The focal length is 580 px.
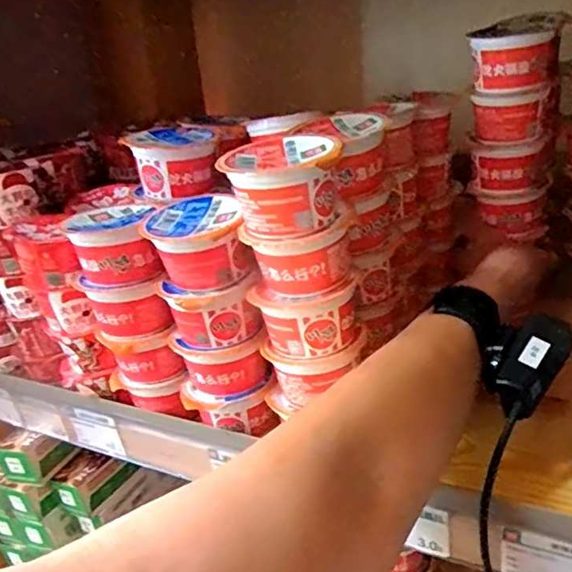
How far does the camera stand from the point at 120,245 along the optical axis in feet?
1.368

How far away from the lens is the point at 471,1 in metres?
0.699

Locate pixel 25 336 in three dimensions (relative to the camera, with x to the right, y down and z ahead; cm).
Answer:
(-23.0, 4.6, 53.4)

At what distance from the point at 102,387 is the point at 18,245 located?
0.132 m

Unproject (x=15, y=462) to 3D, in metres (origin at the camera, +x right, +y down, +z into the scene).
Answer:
(-0.258, 0.170, 0.564)

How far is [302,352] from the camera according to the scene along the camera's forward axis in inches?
14.94

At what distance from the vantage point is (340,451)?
258 millimetres

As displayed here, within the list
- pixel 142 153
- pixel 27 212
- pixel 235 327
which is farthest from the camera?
pixel 27 212

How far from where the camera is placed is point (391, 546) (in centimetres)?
26.1

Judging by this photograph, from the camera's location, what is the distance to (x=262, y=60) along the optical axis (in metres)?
0.707

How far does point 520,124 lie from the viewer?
1.659 feet

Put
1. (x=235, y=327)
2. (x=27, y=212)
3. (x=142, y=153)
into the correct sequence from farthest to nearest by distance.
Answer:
(x=27, y=212)
(x=142, y=153)
(x=235, y=327)

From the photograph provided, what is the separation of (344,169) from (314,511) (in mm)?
242

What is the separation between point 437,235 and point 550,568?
31.1cm

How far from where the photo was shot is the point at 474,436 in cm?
40.2

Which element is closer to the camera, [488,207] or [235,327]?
[235,327]

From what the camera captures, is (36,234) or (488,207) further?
(488,207)

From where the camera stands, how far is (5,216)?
1.659 ft

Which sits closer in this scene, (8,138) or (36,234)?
(36,234)

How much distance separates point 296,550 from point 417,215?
35.0 centimetres

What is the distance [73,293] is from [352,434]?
0.951ft

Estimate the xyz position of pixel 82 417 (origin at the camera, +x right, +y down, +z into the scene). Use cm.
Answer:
(-17.9, 11.7, 52.2)

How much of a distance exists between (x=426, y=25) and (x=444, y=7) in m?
0.028
